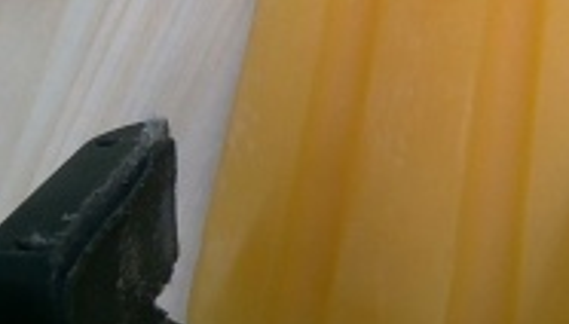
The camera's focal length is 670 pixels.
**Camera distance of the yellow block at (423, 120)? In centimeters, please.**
11.8

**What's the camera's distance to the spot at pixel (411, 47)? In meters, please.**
0.121

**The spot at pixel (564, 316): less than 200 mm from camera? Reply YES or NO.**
YES

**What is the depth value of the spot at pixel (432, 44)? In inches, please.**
4.7

